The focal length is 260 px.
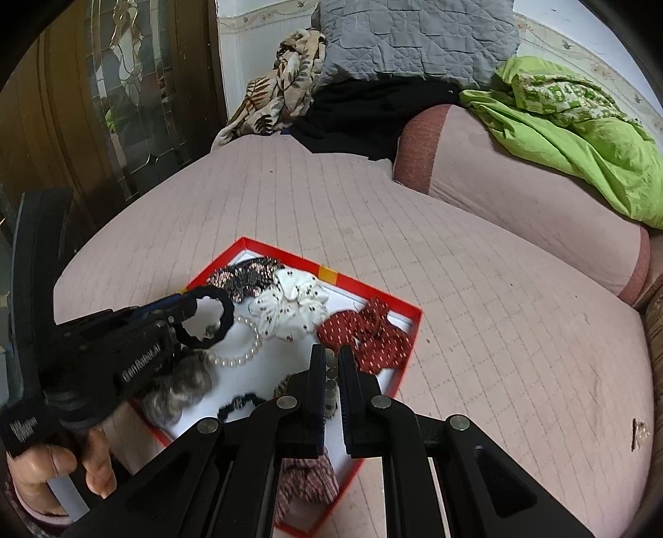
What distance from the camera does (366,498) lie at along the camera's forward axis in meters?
0.17

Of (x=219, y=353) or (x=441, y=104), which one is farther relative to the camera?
(x=441, y=104)

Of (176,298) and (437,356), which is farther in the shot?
(437,356)

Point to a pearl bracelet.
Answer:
[240, 352]

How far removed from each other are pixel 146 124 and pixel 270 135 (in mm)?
544

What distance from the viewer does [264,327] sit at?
256mm

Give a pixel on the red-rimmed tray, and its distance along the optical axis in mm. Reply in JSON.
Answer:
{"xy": [371, 292], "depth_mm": 296}

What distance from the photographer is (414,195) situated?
50.6 centimetres

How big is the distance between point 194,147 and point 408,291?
3.573 ft

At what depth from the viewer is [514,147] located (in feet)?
1.17

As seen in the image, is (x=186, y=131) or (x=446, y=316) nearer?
(x=446, y=316)

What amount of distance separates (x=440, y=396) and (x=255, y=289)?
239 mm

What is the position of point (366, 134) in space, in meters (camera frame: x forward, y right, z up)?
(0.574, 0.102, 0.394)

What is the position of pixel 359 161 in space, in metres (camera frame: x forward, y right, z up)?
(0.571, 0.079, 0.307)

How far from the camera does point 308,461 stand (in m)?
0.17

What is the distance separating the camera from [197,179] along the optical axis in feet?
1.79

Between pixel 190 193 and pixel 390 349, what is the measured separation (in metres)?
0.53

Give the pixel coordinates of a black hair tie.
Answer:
[207,317]

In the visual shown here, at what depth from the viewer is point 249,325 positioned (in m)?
0.28

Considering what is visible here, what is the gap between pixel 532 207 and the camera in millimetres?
403
